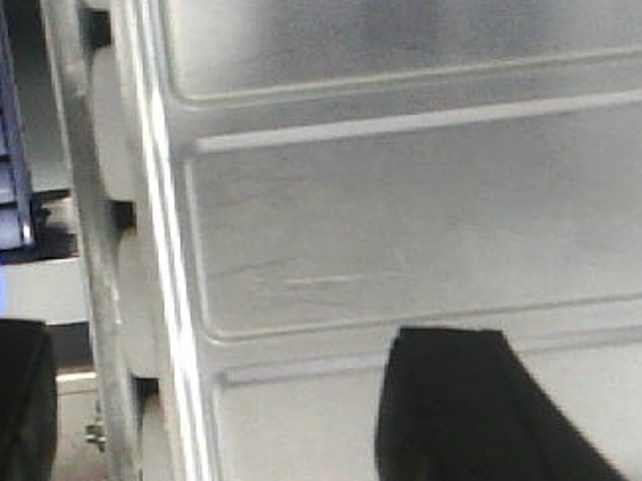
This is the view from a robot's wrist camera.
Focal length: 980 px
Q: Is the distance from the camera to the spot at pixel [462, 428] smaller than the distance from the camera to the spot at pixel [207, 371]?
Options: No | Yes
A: Yes
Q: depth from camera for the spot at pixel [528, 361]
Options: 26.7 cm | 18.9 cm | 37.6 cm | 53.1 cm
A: 18.9 cm
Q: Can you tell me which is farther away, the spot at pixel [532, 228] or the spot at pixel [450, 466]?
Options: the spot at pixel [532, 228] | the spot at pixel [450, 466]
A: the spot at pixel [532, 228]
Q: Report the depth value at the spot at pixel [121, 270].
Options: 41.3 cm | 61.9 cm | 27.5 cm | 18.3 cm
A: 18.3 cm
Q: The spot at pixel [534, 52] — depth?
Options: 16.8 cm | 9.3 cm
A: 16.8 cm
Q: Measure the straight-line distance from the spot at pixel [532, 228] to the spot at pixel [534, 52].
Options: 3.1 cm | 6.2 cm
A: 3.1 cm
